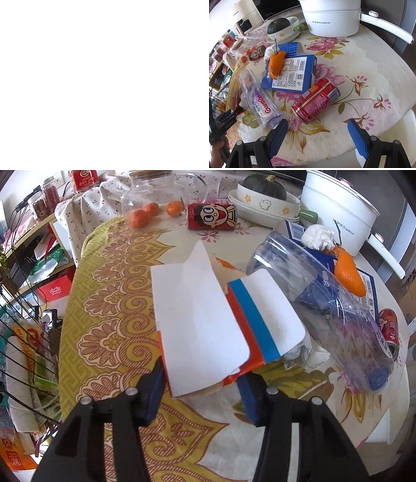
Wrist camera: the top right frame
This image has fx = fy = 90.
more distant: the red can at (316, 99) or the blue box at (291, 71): the blue box
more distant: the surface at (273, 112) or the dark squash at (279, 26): the dark squash at (279, 26)
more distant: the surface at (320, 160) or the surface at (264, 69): the surface at (264, 69)
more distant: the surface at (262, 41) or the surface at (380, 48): the surface at (262, 41)
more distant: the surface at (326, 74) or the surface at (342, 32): the surface at (342, 32)
